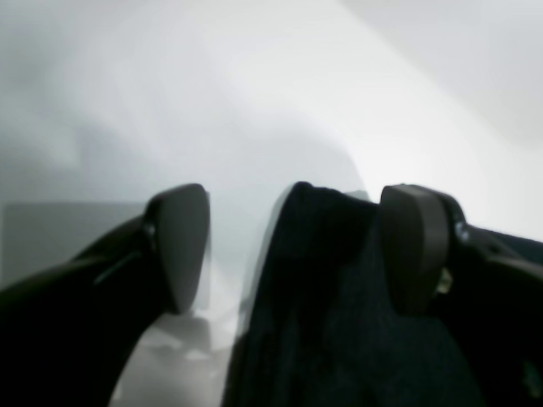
direct distance the surface at [356, 134]–the surface at [181, 116] - 7.3 cm
the surface at [181, 116] observed depth - 13.0 cm
the surface at [225, 182] camera depth - 12.8 cm
the surface at [7, 24] z distance from camera - 13.4 cm
the surface at [480, 89] distance from viewpoint - 12.7 cm
distance from the surface at [371, 81] to the surface at [7, 24] - 15.2 cm
the surface at [386, 310] depth value - 12.1 cm
viewer distance to the surface at [371, 81] - 12.9 cm
